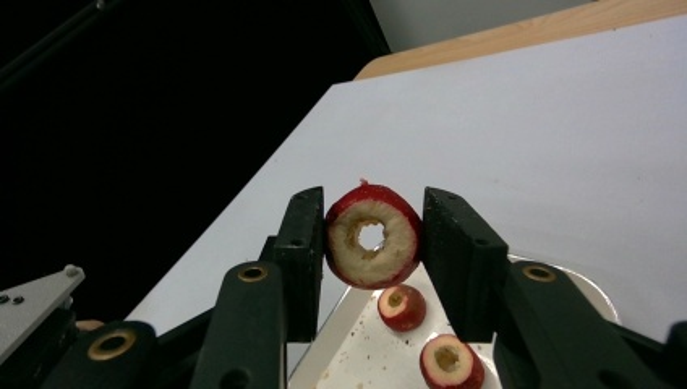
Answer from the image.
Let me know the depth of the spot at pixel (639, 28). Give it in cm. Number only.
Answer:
27.9
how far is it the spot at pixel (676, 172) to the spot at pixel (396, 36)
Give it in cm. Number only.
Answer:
156.4
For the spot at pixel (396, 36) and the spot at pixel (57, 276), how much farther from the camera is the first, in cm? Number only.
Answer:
139.8
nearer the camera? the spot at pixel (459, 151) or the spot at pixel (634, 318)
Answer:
spot at pixel (634, 318)
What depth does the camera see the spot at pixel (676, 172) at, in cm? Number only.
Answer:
19.1
